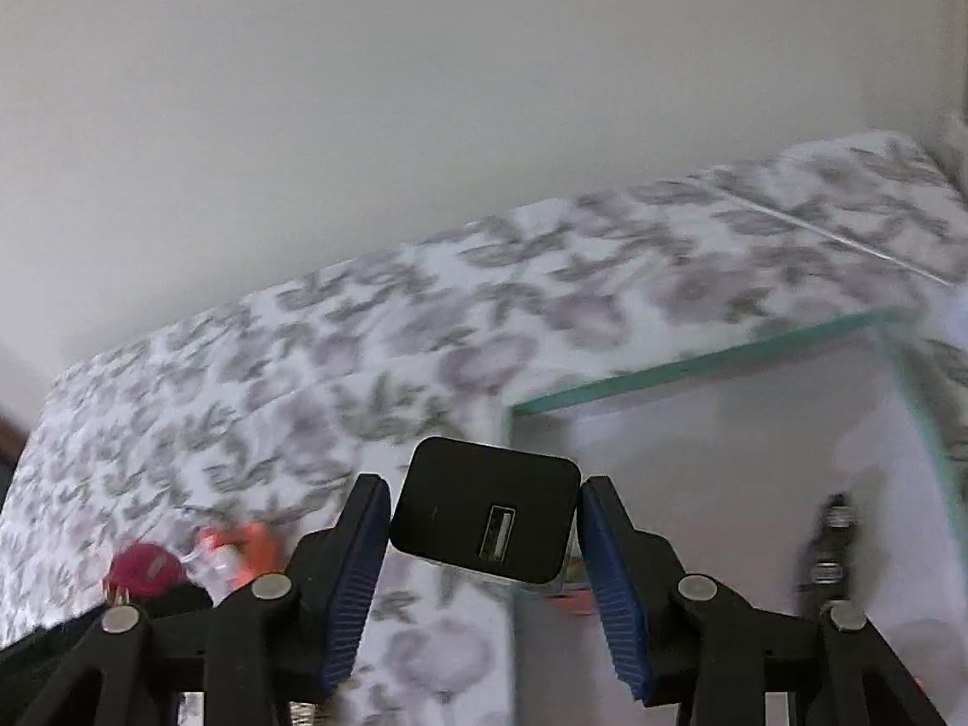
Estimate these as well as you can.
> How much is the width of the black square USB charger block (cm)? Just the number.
4.1
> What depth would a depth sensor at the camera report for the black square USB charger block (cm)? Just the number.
11.9
